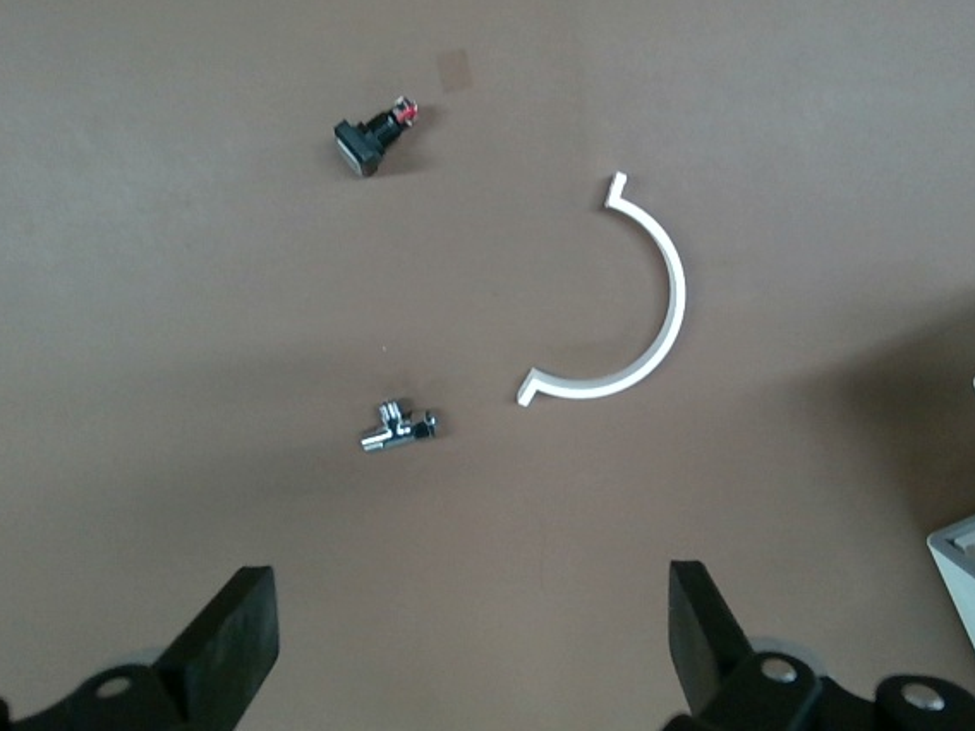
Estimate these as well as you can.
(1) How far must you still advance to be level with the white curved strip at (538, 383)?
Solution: 35.9 centimetres from the fingertips.
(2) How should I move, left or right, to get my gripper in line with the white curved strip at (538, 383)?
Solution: Should be right.
